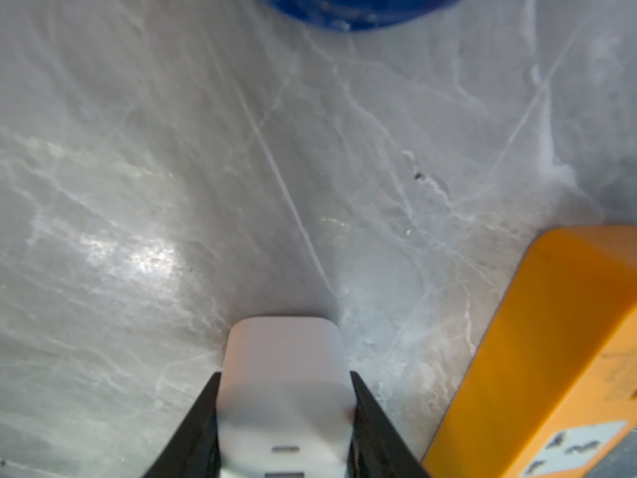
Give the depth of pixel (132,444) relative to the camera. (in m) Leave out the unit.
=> 0.109
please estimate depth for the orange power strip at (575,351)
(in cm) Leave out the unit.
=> 9.6
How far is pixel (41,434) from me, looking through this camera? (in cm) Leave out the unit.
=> 9.4
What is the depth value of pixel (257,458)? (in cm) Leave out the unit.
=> 8.0
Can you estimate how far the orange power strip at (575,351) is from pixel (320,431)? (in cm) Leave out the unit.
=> 8.5
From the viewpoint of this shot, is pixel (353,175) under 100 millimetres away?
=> yep
